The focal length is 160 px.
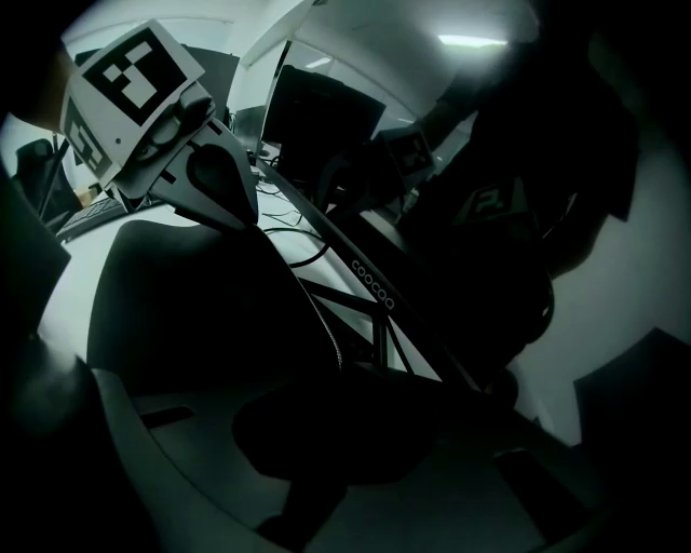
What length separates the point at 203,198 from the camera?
0.101 metres

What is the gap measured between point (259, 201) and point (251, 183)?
267 millimetres

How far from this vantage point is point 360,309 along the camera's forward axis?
0.700ft

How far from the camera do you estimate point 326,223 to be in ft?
0.461

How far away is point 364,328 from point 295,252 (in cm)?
17.6

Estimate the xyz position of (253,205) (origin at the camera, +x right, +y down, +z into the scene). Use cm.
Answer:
(-9.4, -7.7, 14.7)

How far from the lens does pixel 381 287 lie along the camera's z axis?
110 mm

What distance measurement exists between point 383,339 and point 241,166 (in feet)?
0.799

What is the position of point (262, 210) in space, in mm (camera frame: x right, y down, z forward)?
(-190, -162, 339)

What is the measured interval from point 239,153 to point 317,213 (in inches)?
4.02

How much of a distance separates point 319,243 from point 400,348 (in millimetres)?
238

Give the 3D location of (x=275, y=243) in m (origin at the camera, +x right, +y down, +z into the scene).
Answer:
(-0.123, -0.065, 0.276)

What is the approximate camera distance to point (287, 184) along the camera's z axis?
0.180 metres

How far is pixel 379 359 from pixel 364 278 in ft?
0.339

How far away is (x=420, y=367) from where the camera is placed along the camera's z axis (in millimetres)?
195

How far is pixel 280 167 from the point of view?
0.609 ft

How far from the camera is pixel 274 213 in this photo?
34.5 centimetres

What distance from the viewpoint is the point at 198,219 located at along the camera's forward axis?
0.104 m

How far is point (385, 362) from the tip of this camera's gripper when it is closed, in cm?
9.0
